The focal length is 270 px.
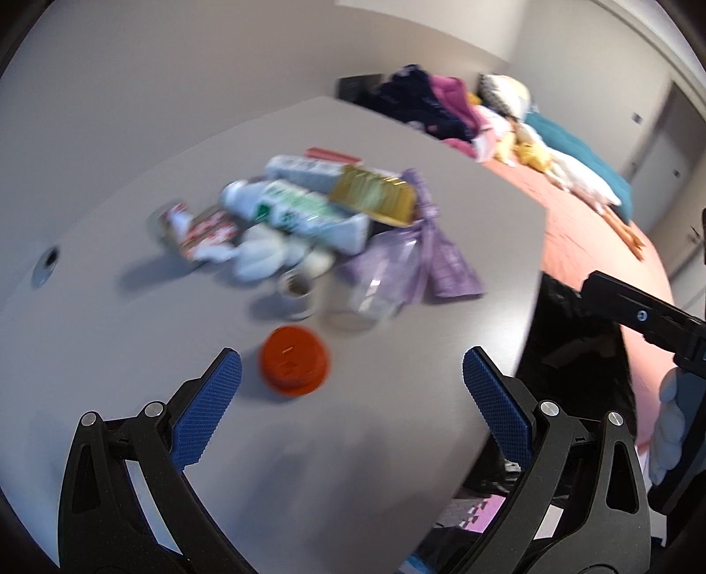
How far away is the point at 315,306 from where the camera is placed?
0.661ft

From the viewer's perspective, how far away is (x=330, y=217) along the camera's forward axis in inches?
7.89

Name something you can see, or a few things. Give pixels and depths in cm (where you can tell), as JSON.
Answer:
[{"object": "grey table", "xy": [397, 424], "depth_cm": 16.1}, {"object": "clear plastic cup", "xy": [375, 296]}, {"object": "small white cup", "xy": [297, 294], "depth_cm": 19.4}, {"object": "purple bag", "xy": [424, 247], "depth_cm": 23.1}, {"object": "orange lid", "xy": [294, 361], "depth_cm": 14.6}, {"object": "gold foil tray", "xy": [373, 197], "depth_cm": 20.1}]

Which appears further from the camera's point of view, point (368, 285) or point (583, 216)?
point (583, 216)

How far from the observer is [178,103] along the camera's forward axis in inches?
9.99

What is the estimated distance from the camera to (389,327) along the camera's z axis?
0.20 m

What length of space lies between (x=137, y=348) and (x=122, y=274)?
0.270 ft

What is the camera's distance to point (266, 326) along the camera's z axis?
0.613ft

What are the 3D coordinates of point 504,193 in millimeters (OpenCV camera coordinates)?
(227, -132, 351)

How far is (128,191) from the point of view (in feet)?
0.81

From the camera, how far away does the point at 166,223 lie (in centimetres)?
15.5

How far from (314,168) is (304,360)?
0.20m

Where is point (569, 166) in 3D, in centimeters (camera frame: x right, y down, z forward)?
(120.2, -63.8, 105.8)

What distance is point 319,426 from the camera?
15.4 centimetres

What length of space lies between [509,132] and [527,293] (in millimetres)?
1473

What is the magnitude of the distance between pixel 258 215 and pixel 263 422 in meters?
0.15

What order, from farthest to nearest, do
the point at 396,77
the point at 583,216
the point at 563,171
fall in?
the point at 563,171 → the point at 583,216 → the point at 396,77
